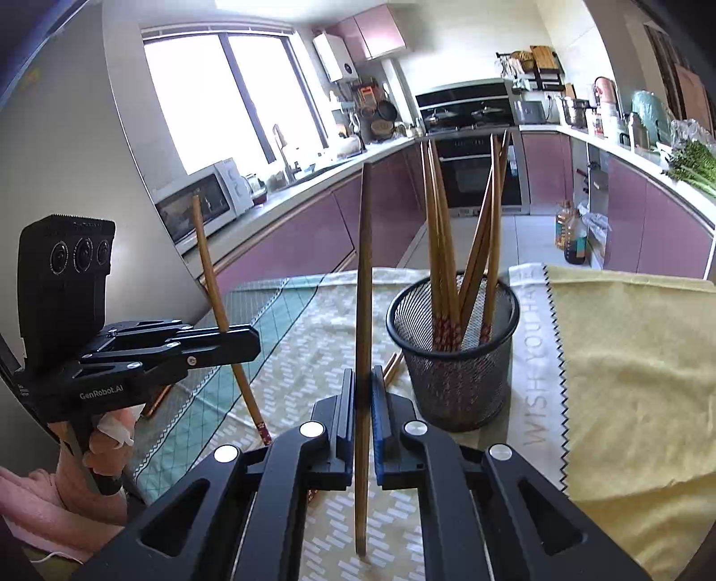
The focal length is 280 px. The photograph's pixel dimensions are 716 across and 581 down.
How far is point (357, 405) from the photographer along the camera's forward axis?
105 millimetres

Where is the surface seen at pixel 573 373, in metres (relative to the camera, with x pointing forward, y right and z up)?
(0.185, 0.190, -0.057)

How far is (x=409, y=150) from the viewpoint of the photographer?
1.99 m

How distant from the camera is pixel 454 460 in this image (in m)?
0.06

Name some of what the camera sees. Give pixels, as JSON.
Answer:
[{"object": "mesh cup", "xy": [452, 358]}]

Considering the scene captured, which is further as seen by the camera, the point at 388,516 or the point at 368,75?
the point at 368,75

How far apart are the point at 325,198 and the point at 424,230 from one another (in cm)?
132.9

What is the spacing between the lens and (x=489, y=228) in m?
0.17

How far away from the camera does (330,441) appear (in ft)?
0.25

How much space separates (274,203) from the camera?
956 millimetres

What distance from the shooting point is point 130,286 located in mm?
420

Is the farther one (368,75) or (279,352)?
(368,75)

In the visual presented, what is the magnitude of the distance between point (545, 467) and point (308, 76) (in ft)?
8.91

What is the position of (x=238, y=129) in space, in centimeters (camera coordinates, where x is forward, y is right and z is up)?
(136.0, -78.0, 115.7)

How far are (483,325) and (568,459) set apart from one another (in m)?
0.13

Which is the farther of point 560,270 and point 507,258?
point 507,258

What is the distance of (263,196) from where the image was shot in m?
1.11

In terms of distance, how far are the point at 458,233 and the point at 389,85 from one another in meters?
1.74
